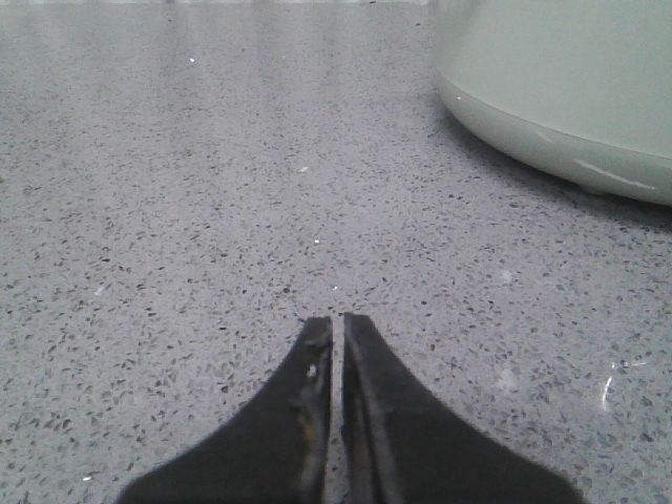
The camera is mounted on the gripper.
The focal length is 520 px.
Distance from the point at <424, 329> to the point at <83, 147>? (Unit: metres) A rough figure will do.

0.22

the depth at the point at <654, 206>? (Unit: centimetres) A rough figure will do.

25

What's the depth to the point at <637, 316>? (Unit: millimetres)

190

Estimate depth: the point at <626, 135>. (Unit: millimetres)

205

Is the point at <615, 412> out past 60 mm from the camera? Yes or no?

Yes.

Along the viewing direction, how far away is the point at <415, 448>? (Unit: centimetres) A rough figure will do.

6

